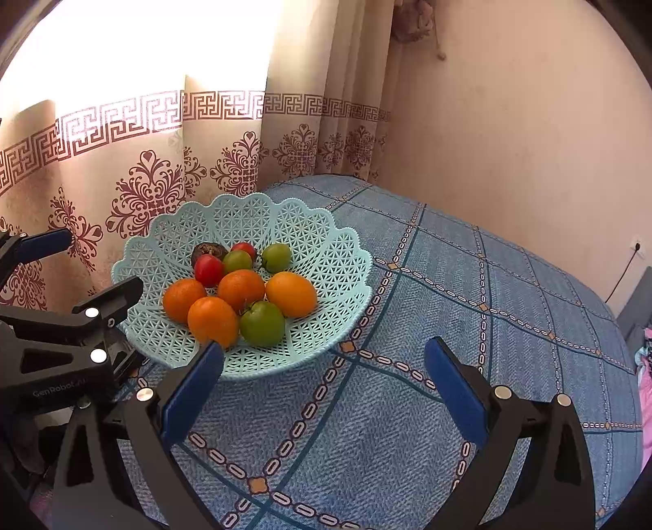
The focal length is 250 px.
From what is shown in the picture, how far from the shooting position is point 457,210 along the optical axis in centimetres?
99.6

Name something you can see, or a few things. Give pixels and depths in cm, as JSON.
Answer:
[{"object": "large green fruit", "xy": [262, 323], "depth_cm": 17.1}, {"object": "patterned curtain", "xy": [163, 162], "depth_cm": 23.2}, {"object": "blue patterned cloth", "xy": [448, 326], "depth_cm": 22.9}, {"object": "light blue lattice basket", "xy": [326, 261], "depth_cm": 24.1}]

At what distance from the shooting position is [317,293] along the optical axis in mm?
207

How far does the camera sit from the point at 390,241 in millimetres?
328

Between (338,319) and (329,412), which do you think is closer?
(329,412)

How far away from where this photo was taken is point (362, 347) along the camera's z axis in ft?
0.652

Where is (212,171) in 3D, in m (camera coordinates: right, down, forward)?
(-0.190, -0.166, 0.374)

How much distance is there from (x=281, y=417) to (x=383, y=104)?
3.557 ft

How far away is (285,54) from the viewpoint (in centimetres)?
37.7

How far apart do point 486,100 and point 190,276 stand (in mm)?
1156

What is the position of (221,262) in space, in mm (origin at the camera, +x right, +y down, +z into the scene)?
(-89, -6, 207)

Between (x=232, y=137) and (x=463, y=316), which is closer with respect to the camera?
(x=463, y=316)

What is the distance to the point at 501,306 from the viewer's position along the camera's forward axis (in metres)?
0.259

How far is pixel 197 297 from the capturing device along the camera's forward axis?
17.6cm

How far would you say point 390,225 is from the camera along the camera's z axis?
0.363 metres

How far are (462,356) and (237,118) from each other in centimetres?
42.5

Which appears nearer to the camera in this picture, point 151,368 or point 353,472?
point 353,472

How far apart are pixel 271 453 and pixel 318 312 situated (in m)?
0.119
